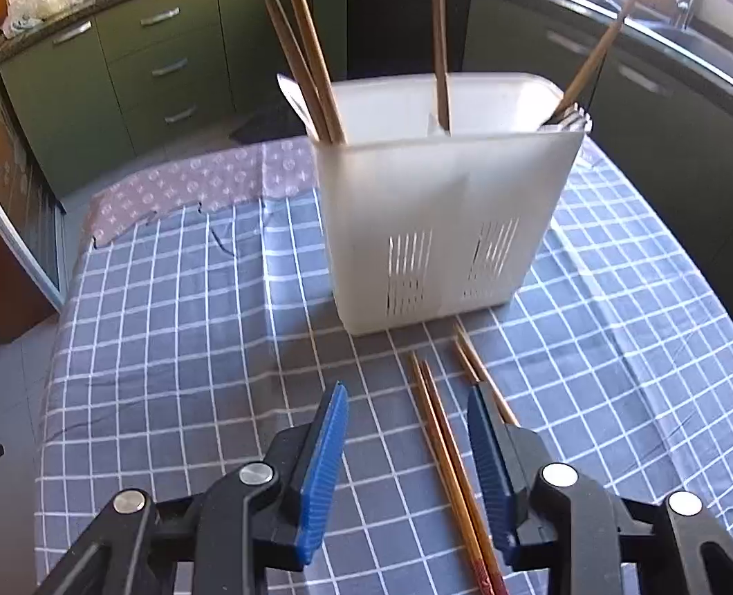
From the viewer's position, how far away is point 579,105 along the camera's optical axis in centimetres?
77.7

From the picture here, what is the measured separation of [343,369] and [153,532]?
0.719 ft

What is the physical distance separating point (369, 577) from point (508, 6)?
1062 mm

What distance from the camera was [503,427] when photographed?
9.1 centimetres

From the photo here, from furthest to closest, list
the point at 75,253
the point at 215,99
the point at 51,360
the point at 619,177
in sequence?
the point at 215,99 → the point at 75,253 → the point at 619,177 → the point at 51,360

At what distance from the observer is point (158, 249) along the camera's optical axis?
1.168 feet

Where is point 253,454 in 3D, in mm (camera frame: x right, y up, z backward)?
(-72, -98, -248)

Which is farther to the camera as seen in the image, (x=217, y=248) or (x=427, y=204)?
(x=217, y=248)

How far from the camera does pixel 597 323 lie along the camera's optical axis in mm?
297

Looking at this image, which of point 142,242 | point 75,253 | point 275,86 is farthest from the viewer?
point 275,86

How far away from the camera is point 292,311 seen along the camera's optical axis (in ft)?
1.023

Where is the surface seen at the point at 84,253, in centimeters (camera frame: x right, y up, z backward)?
(-28.4, 4.2, -35.7)

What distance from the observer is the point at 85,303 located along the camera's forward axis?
0.321 meters

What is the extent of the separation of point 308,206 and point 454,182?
0.685 feet

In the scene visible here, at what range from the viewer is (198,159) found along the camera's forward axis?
17.19 inches

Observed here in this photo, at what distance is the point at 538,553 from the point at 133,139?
1859mm

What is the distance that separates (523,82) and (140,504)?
10.33 inches

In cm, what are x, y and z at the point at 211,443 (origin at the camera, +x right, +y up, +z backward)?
(-10.1, -9.4, -25.2)

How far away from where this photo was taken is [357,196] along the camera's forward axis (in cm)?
19.1

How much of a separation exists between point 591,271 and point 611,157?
626 mm

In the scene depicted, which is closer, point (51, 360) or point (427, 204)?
point (427, 204)

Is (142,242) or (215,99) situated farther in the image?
(215,99)

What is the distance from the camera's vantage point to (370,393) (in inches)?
10.72
